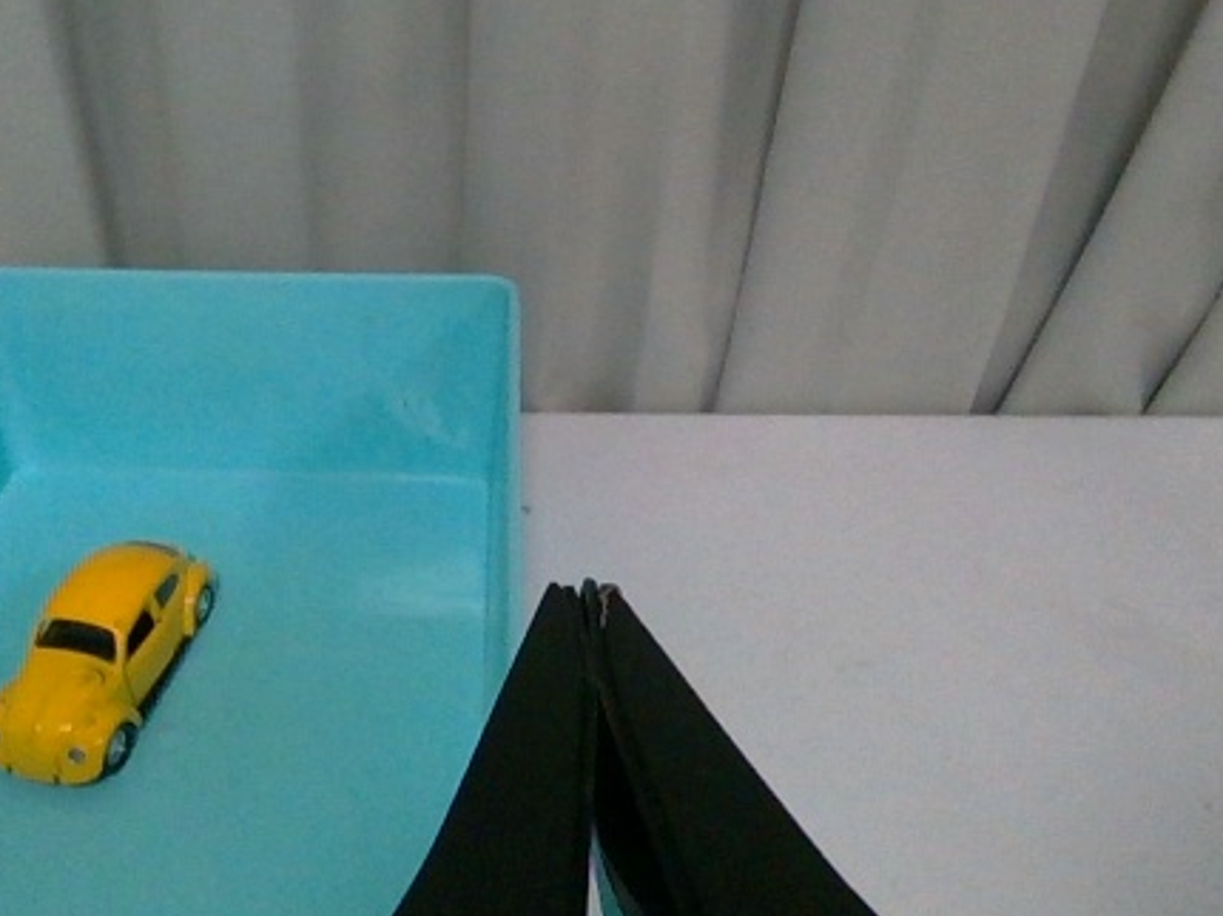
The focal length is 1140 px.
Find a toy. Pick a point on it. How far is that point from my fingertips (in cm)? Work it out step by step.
Where the fingertips would meet: at (556, 591), depth ~ 10.2 cm
Toy: at (132, 604), depth ~ 40.1 cm
Ahead = object depth - fingertip depth = 40.1 - 10.2 = 29.9 cm
Right of the fingertips ~ -12.4 cm
Down from the fingertips ~ 6.8 cm
Distance = sqrt(ahead**2 + right**2 + down**2) = sqrt(29.9**2 + (-12.4)**2 + 6.8**2) = 33.1 cm
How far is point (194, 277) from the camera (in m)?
0.483
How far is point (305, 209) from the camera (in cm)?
51.0
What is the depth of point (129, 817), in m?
0.373
